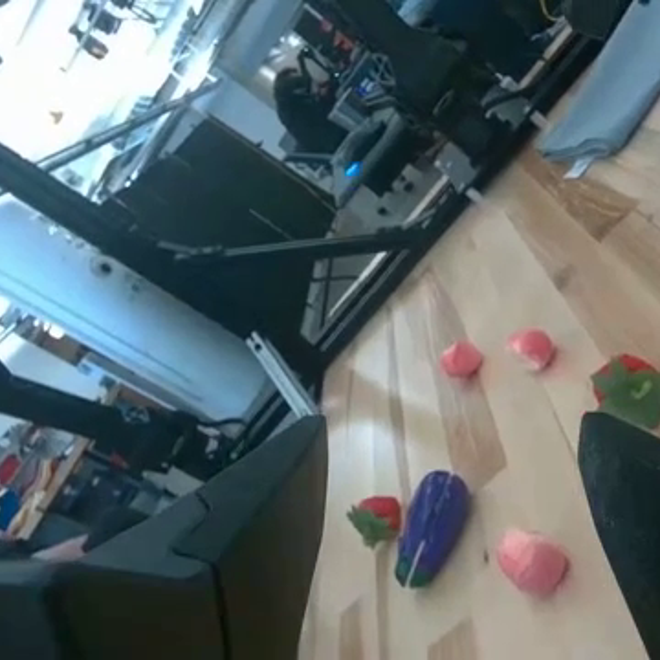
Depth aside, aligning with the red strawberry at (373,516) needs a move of 30 millimetres left and 218 millimetres down.
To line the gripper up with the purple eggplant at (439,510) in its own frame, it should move 14 millimetres right and 175 millimetres down.
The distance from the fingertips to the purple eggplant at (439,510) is 274 millimetres.
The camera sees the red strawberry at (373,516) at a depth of 429 millimetres.
